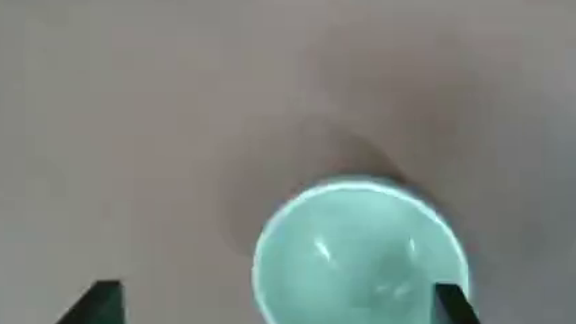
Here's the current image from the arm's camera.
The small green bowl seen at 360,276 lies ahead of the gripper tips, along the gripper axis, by 19 cm.
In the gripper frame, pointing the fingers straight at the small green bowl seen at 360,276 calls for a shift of 4 cm to the right and 8 cm down.
